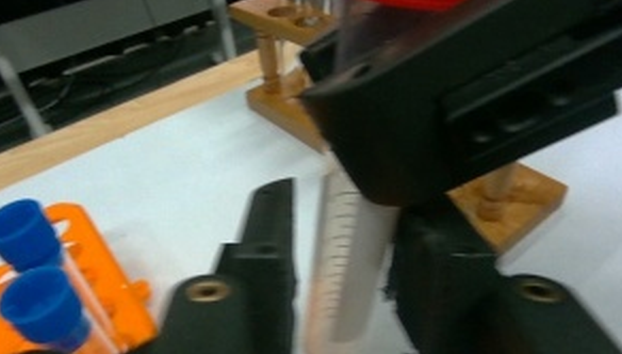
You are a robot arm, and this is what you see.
farthest of point x=522, y=323 and point x=571, y=284: point x=571, y=284
depth order point x=531, y=88 vs point x=182, y=254 - farther: point x=182, y=254
point x=124, y=5 distance from viewpoint: 1595 mm
camera depth of point x=431, y=312: 74 mm
estimated depth of point x=99, y=65: 2047 mm
